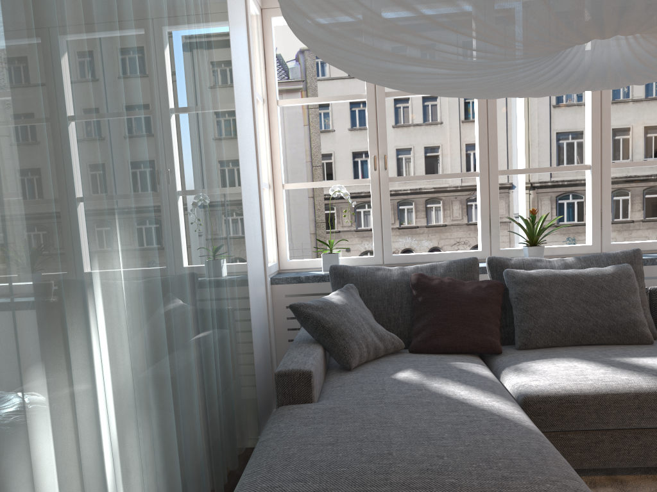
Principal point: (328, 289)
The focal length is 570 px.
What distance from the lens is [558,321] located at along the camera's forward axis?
2.80m

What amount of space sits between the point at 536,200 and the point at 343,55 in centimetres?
5344

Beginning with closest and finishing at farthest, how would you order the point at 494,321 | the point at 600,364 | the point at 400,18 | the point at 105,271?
the point at 400,18 < the point at 105,271 < the point at 600,364 < the point at 494,321

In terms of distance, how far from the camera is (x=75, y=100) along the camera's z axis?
3.92 ft

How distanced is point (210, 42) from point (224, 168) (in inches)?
20.0

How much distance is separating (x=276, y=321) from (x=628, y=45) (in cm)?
249

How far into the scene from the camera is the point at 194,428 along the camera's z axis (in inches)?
73.4

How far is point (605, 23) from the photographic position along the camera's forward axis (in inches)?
40.2

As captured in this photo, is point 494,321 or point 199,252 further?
point 494,321

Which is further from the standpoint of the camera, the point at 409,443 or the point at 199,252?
the point at 199,252

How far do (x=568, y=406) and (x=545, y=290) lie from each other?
32.4 inches

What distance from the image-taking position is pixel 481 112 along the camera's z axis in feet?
11.6

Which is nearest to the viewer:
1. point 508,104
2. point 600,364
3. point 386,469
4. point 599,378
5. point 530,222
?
point 386,469

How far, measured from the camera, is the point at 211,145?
2.25m

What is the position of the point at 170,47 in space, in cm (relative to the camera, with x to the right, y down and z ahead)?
(-51, -78, 182)

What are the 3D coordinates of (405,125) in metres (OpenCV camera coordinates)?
(7.75, -16.54, 57.35)

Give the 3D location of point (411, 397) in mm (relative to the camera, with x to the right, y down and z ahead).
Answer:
(315, 414, 2153)

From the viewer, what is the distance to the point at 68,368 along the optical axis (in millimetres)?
1114

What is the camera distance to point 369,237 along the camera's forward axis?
197ft

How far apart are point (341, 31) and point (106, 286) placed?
76cm

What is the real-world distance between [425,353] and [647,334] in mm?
1073

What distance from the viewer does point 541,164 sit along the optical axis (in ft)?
165
